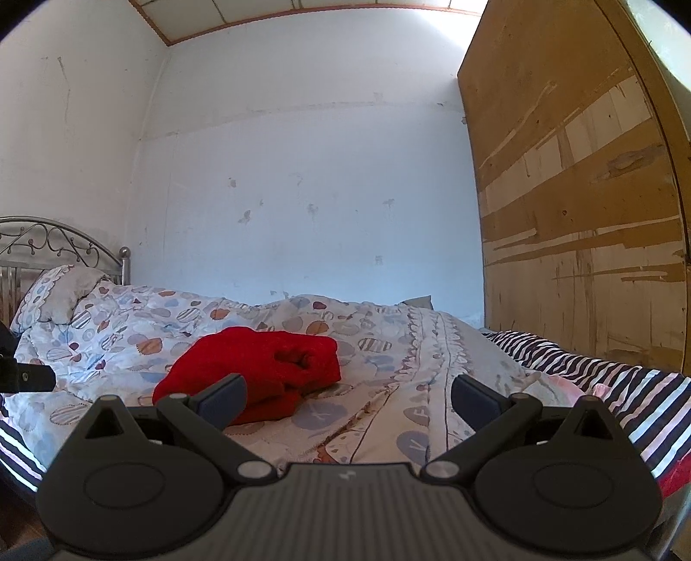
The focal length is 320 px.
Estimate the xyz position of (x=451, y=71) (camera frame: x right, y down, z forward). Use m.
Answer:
(0.717, -1.606, 1.739)

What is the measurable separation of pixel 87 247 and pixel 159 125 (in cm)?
109.8

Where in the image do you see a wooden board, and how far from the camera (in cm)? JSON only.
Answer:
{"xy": [579, 225], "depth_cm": 80.8}

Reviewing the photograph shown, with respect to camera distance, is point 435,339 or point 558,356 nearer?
point 558,356

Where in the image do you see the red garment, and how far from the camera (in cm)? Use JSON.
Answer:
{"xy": [259, 367], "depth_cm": 36.5}

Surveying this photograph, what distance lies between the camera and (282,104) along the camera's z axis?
1.807 meters

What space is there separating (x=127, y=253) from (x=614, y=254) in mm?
2551

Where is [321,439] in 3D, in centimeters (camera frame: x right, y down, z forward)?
(-2.6, 13.4, 28.8)

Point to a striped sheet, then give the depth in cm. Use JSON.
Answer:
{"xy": [575, 371], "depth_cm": 49.8}

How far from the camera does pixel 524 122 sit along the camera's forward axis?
1049mm

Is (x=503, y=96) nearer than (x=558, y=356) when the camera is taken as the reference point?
No

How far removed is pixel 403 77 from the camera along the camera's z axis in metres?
1.762

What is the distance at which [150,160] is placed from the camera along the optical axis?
1854mm

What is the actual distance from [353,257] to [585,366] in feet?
4.677

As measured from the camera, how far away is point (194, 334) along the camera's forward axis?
0.818 metres

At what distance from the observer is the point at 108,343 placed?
0.652m

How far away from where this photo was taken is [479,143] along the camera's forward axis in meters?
1.590

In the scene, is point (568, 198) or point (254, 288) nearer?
point (568, 198)

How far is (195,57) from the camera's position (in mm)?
1850

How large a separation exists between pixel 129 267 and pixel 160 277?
300mm
